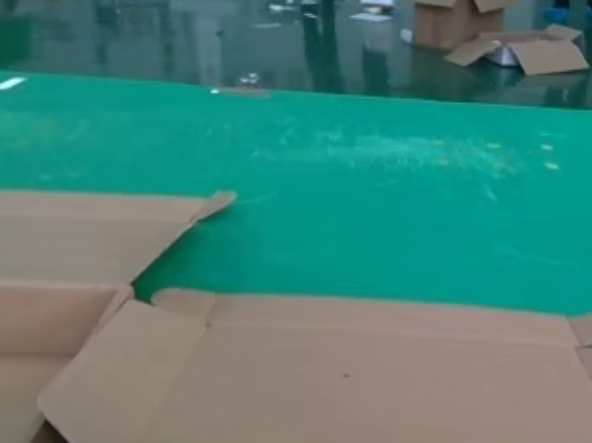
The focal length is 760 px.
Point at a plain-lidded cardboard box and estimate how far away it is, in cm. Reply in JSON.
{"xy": [459, 8], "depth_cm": 367.6}
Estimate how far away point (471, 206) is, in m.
0.67
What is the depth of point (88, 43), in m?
3.93
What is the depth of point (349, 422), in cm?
37.1
